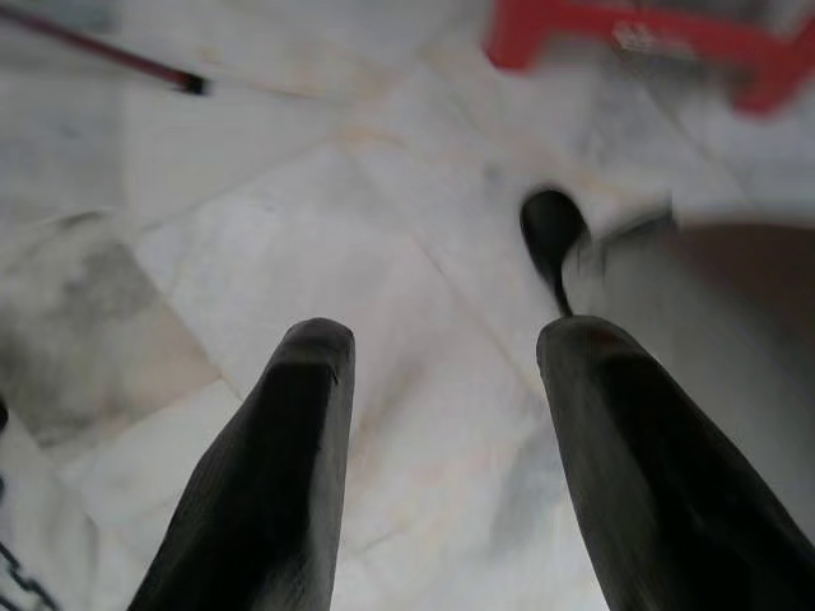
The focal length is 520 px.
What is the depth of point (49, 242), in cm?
70.5
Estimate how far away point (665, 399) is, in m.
0.069
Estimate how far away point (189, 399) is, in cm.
68.3
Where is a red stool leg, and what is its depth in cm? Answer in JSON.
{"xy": [518, 31], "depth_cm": 51.2}
